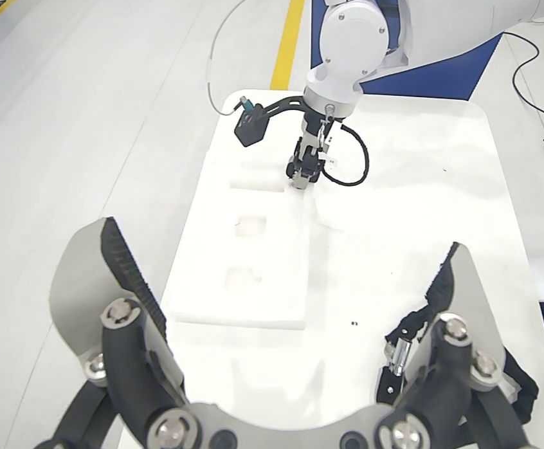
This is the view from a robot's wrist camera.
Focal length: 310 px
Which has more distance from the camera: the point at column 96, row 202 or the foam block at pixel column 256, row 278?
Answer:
The point at column 96, row 202
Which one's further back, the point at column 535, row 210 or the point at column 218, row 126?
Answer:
The point at column 535, row 210
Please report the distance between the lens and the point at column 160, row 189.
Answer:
1.391 m
